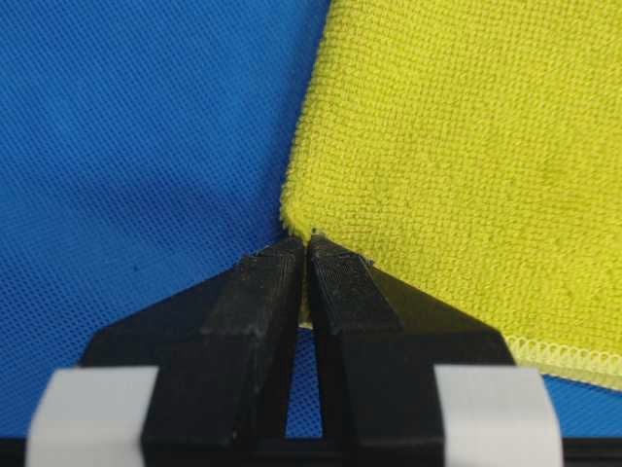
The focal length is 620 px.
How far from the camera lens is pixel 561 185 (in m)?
0.171

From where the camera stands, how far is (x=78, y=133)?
161mm

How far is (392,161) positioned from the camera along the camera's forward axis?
0.565 feet

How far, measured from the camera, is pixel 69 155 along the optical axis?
161 mm

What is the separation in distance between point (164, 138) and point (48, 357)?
0.064 m

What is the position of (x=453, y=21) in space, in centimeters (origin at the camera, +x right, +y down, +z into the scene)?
(4.3, -5.8, 17.4)

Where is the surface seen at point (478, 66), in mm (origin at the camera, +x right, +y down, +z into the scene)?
(50, -46, 174)

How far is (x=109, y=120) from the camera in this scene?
0.530 feet

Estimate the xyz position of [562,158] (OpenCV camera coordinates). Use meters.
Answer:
(0.073, -0.020, 0.172)

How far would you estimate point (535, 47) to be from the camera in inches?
6.84

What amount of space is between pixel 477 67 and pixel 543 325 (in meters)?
0.074

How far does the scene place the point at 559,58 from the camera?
0.174m

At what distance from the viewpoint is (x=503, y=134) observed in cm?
17.3

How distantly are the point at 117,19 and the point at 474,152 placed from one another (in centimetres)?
10.3

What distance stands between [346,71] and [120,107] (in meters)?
0.061

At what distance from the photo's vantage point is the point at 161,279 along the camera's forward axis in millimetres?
162

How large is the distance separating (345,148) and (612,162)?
75 millimetres

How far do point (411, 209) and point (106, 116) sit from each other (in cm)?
8.5
